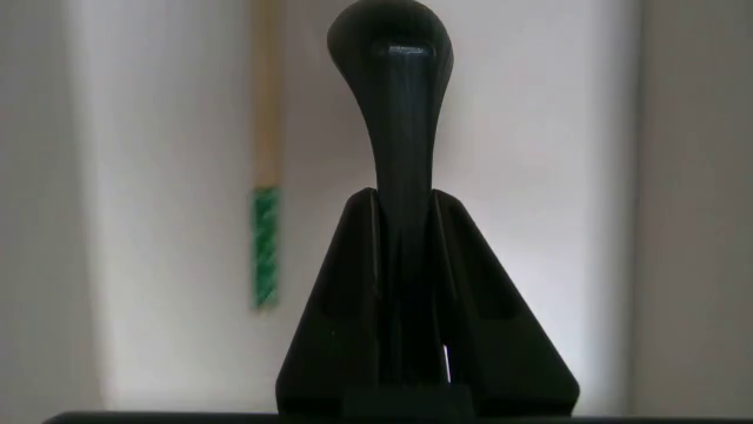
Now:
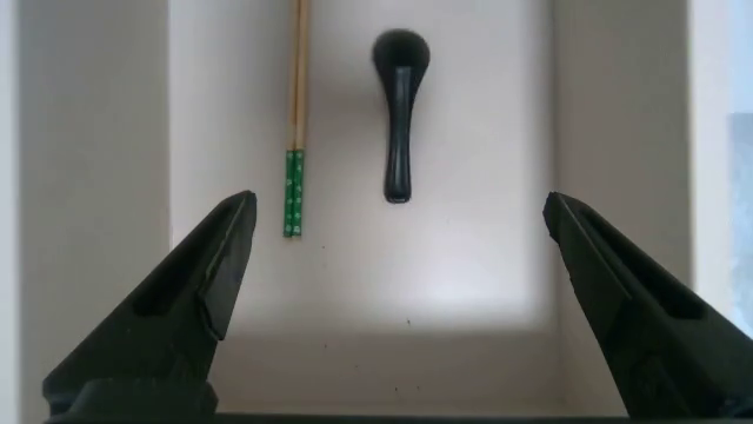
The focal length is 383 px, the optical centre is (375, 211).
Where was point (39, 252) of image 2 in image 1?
out of view
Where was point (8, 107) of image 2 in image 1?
out of view
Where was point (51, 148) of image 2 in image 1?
out of view
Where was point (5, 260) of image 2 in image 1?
out of view
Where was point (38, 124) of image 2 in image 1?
out of view
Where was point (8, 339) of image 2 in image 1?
out of view
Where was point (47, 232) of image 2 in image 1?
out of view
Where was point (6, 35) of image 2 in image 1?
out of view
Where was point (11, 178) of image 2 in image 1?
out of view
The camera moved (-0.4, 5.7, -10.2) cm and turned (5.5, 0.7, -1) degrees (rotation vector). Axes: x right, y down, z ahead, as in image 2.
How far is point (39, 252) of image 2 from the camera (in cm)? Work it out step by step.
In image 1: out of view, so can't triangulate
Depth ~ 19.6 cm
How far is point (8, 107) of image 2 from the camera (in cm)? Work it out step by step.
In image 1: out of view, so can't triangulate
Depth ~ 18.5 cm
